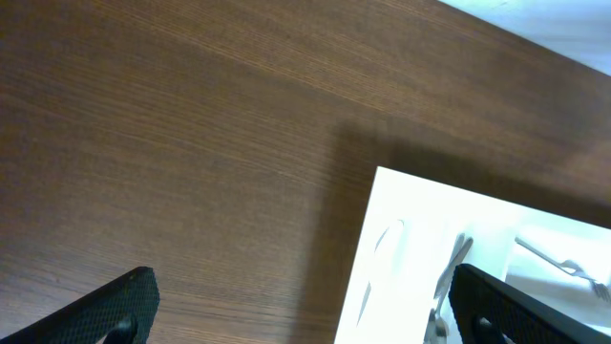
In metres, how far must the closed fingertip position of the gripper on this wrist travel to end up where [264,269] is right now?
0.252

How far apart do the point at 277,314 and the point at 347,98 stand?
0.251 m

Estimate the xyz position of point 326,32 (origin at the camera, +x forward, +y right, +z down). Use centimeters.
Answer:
(34.2, 2.1, -15.5)

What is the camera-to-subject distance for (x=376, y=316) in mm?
355

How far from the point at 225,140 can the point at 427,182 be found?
0.691ft

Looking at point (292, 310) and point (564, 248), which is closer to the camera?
point (292, 310)

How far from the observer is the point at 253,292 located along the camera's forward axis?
1.086ft

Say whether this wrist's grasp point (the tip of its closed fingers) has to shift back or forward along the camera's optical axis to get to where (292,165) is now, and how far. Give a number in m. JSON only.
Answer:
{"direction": "forward", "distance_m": 0.242}

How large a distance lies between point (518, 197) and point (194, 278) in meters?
0.407

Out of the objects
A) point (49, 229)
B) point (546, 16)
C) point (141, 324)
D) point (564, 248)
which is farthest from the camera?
point (564, 248)

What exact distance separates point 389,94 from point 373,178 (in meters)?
0.099

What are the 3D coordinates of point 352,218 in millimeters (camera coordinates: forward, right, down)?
(352, 51, 52)

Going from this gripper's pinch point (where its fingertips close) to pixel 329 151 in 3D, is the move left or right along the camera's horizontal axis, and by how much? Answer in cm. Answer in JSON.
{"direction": "right", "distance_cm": 2.6}

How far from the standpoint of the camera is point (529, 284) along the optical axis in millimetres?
398

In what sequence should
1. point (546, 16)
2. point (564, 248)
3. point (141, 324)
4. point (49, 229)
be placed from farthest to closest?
point (564, 248)
point (546, 16)
point (49, 229)
point (141, 324)

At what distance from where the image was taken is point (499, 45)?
0.389 m

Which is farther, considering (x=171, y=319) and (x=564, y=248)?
(x=564, y=248)

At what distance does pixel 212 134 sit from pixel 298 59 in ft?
0.401

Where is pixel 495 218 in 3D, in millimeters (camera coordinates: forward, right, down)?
(335, 205, 50)

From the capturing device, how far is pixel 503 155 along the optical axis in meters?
0.393

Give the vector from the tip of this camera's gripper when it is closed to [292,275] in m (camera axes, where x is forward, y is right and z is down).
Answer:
(0.244, -0.015, 0.079)

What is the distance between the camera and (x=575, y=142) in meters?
0.416

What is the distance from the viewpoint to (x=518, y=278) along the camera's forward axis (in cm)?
39.5

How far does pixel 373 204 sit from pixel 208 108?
0.194 metres

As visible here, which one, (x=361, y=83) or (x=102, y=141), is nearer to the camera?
(x=102, y=141)

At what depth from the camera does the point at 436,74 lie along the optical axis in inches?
14.61

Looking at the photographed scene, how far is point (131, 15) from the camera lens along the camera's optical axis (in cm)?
30.1
